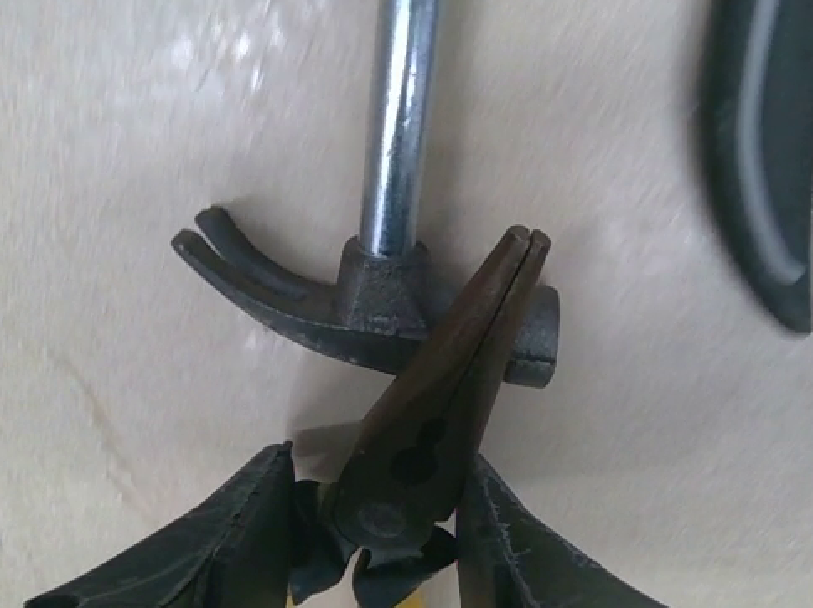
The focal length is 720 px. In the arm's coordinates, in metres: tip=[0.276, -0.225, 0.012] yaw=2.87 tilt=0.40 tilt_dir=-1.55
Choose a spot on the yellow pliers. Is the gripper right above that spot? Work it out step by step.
Yellow pliers: pixel (367, 515)
Going straight down, the gripper lands at: (378, 464)
Offset right in the image ≈ 0.002 m
Offset up in the image ≈ 0.006 m (measured in the arm's xy plane; from this camera angle, the point appears below the landing spot)
Image right, in the arm's axes = (cos(yaw), sin(yaw)) = (cos(2.87), sin(2.87)) = (-0.963, 0.268)
Image up, in the arm's axes = (-sin(yaw), cos(yaw)) = (-0.268, -0.963)
Move = offset right · image right + offset up · image up = 0.002 · (-0.963, 0.268) + 0.006 · (-0.268, -0.963) = (-0.004, -0.005) m
Target = tip + move = (0.276, -0.225) + (-0.004, -0.005) = (0.272, -0.230) m
Distance to move = √((-0.004)² + (-0.005)²) = 0.006 m
Lined up (within 0.02 m)? 0.006 < 0.02, so yes
